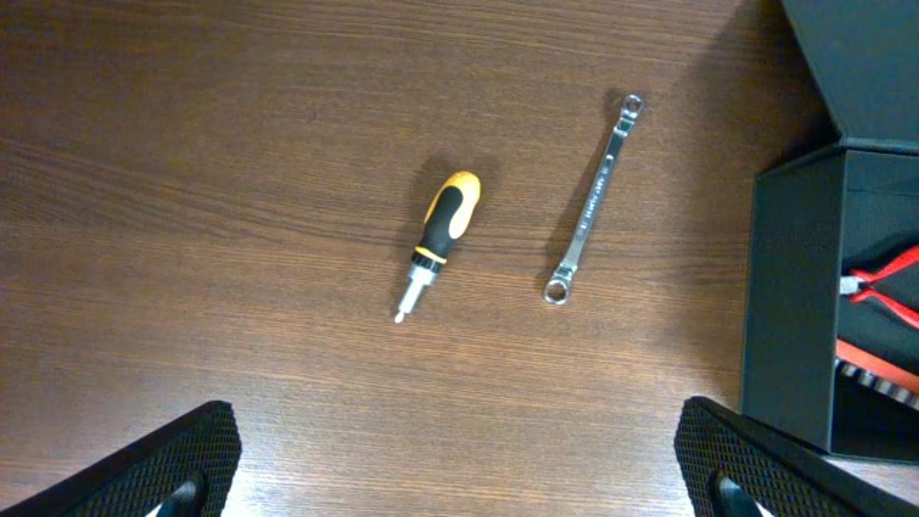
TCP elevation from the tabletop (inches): 10.0
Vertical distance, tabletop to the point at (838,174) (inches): 2.9
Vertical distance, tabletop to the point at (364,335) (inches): 0.0
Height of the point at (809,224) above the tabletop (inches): 2.2
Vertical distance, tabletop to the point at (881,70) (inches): 2.1
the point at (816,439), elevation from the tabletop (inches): 2.9
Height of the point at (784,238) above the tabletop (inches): 1.3
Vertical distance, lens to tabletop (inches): 13.9
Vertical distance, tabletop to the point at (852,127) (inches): 3.1
